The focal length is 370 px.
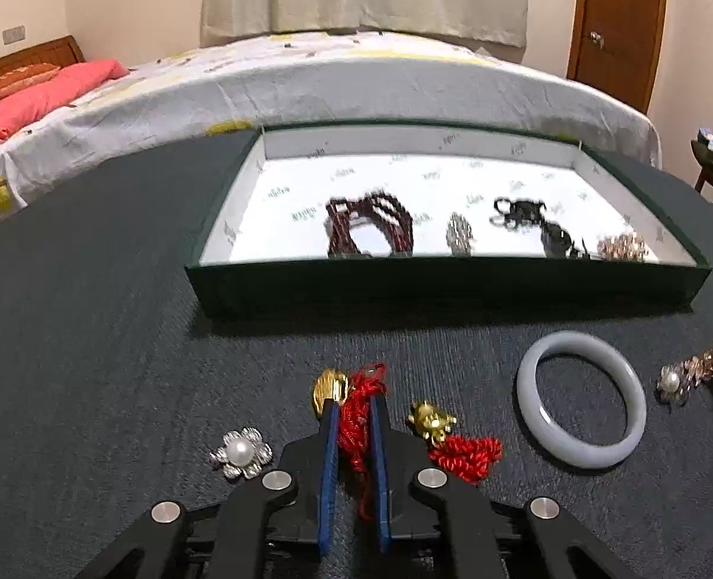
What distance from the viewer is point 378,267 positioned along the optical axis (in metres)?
0.15

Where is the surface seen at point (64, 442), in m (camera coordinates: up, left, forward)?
(-0.068, 0.137, 0.117)

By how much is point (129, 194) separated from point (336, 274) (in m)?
0.29

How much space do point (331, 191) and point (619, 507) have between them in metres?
0.26

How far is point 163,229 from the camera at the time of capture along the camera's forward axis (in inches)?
9.78

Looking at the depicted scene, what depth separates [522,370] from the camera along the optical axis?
0.14 metres

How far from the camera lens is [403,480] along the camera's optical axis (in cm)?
7.6

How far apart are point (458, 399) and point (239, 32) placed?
196.1 centimetres

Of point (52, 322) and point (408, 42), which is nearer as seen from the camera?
point (52, 322)

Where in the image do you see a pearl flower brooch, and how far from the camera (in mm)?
(239, 451), 117 mm

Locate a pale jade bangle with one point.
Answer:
[580,398]

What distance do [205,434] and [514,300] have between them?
0.16 meters

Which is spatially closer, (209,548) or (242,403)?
(209,548)

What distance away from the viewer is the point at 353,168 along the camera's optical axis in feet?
0.98

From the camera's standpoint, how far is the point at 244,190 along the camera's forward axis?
249mm

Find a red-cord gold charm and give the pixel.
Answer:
(359,414)

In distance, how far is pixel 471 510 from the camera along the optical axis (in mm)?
63

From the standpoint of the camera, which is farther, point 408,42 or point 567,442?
point 408,42

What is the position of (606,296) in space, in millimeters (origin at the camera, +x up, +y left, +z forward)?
(-1, -144, 173)

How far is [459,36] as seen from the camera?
1.48 meters
